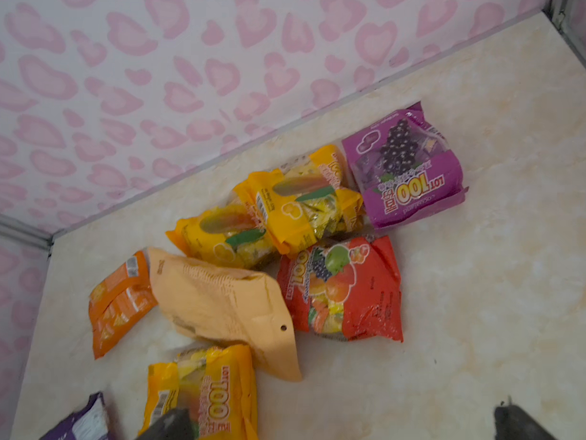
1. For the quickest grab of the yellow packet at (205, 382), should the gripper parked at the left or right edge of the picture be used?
left
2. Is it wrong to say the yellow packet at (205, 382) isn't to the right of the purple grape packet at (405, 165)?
no
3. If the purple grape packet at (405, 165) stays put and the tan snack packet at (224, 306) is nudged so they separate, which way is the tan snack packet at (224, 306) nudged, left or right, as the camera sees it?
left
